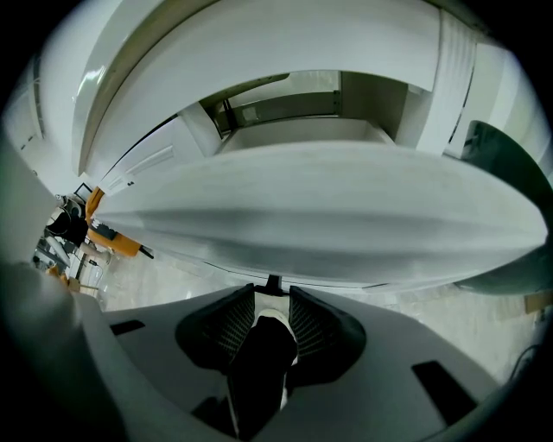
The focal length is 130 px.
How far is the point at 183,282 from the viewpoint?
2.206 feet

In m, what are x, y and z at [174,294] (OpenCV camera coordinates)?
(-0.639, 0.463, 0.644)

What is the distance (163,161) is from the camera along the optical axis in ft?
0.58

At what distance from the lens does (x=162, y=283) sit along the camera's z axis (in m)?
0.70

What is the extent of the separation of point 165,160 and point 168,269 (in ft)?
3.04

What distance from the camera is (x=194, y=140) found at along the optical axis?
0.14m

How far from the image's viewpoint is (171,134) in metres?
0.13

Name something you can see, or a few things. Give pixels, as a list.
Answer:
- small black handle (272, 281)

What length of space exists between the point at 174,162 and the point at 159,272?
3.359 ft

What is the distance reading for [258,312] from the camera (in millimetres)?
525

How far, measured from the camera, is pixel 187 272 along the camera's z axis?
27.62 inches

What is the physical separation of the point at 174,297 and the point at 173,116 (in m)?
0.95

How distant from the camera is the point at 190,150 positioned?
158 millimetres

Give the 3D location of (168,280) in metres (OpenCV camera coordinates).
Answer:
(-0.731, 0.398, 0.704)
